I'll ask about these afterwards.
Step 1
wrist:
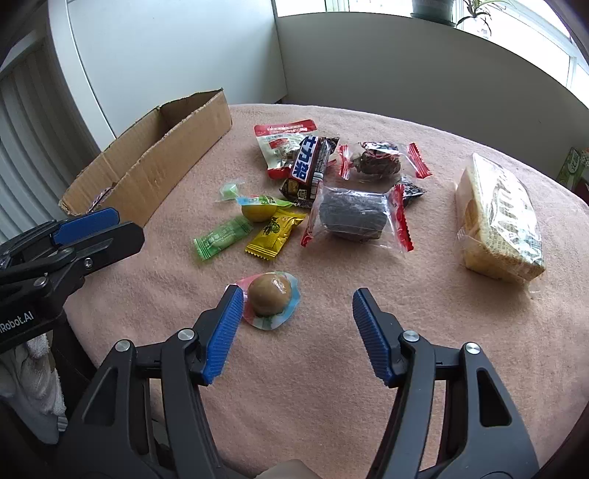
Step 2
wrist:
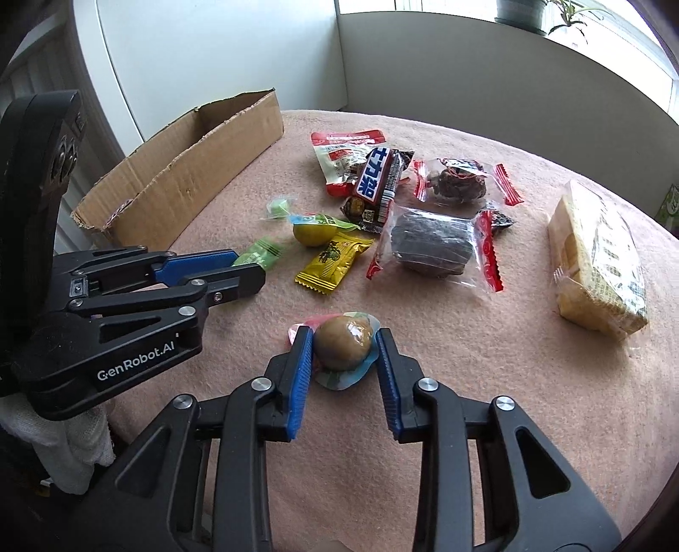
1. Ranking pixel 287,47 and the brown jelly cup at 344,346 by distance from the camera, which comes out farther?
It's pixel 287,47.
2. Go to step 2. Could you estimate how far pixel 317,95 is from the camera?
I'd say 22.9 inches.
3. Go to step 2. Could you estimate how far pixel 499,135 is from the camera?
21.2 inches.
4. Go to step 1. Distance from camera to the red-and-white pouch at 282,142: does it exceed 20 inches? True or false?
False.
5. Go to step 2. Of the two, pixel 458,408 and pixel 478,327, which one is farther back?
The more distant is pixel 478,327.
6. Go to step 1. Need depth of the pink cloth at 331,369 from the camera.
Approximately 4.3 inches.
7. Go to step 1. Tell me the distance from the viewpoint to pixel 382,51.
About 18.3 inches.
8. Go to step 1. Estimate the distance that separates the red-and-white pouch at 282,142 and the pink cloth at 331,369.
About 8.4 inches, straight-line.
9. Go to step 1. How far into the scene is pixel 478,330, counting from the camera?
Looks like 4.0 inches.
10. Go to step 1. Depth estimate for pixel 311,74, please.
Around 24.6 inches.
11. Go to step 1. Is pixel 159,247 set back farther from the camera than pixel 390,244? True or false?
True.
